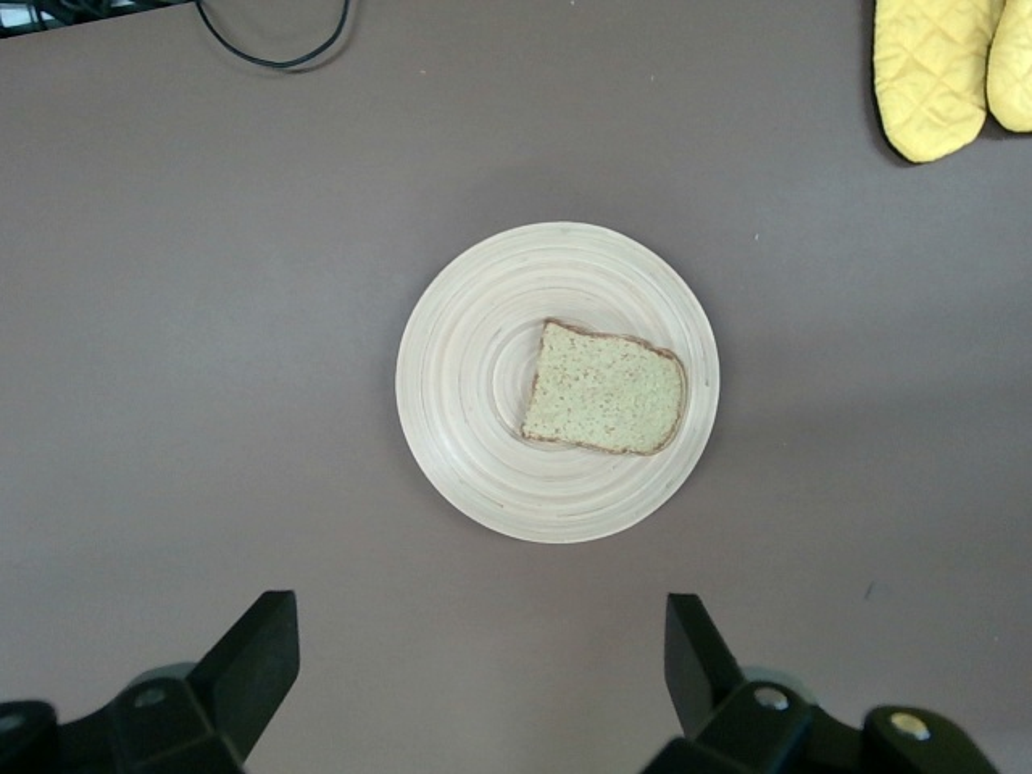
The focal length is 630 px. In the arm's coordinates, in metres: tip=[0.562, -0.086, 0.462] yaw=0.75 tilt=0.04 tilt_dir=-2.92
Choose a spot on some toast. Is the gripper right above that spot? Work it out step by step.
Toast: at (602, 391)
Where the gripper would land: (529, 428)
Gap right in the image ≈ 0.070 m
Gap up in the image ≈ 0.034 m
Image right, in the arm's axes = (cos(yaw), sin(yaw)) = (cos(0.75), sin(0.75)) = (0.732, 0.682)
Image up, in the arm's axes = (-sin(yaw), cos(yaw)) = (-0.682, 0.732)
Move = gap right × image right + gap up × image up = 0.070 × (0.732, 0.682) + 0.034 × (-0.682, 0.732) = (0.028, 0.073) m
New position = tip + move = (0.562, -0.086) + (0.028, 0.073) = (0.590, -0.013) m
Distance to move = √(0.028² + 0.073²) = 0.078 m
Lined up (within 0.02 m)? 0.078 ≥ 0.02, so no
